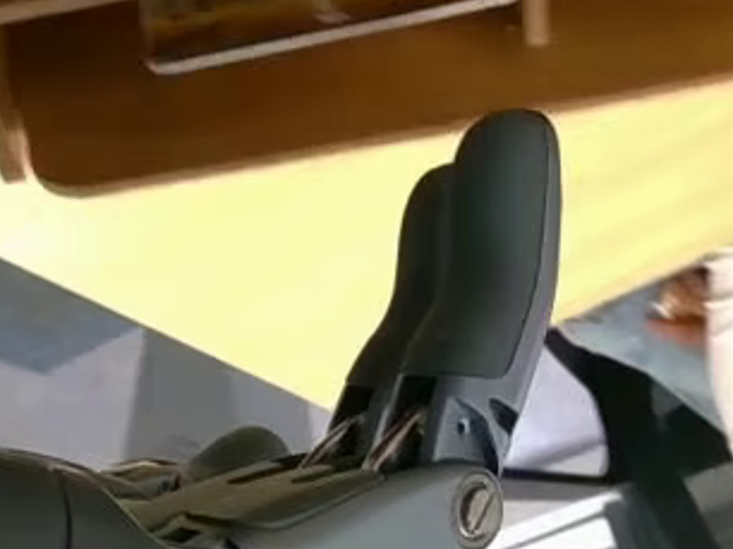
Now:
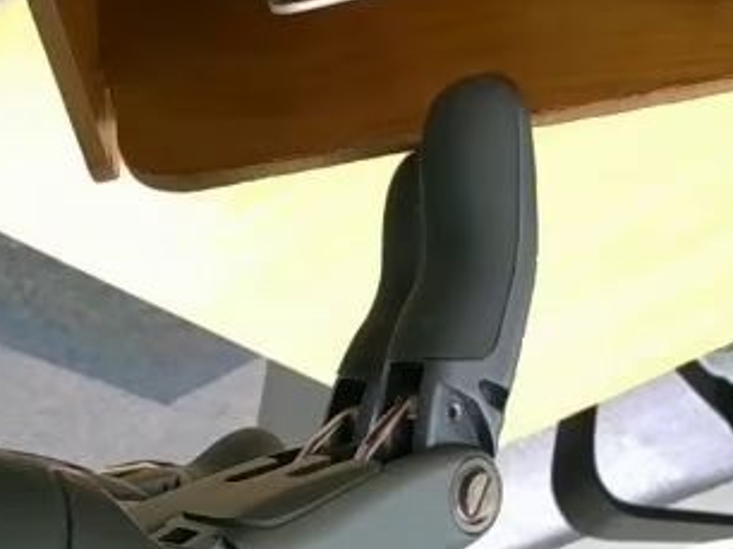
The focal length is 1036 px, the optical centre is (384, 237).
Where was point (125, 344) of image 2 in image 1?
[0, 313]
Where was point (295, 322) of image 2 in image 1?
[180, 294]
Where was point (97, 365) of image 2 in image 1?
out of view
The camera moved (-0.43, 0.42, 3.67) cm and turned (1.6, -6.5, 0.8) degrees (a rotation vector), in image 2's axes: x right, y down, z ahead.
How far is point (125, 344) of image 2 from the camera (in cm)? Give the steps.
Match in image 1: (0, 313)
Lens distortion: small
Without the rotation = (0, 313) rotated by (-1.6, 6.5, -0.8) degrees = (129, 343)
Parallax in x = 129 − 125 = 4 px, too small to triangulate
Depth by eye ≈ 206.7 cm
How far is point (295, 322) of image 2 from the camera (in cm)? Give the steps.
Match in image 1: (180, 294)
Lens distortion: small
Without the rotation = (180, 294) rotated by (-1.6, 6.5, -0.8) degrees = (301, 324)
Parallax in x = 301 − 295 = 6 px, too small to triangulate
Depth by eye ≈ 46.9 cm
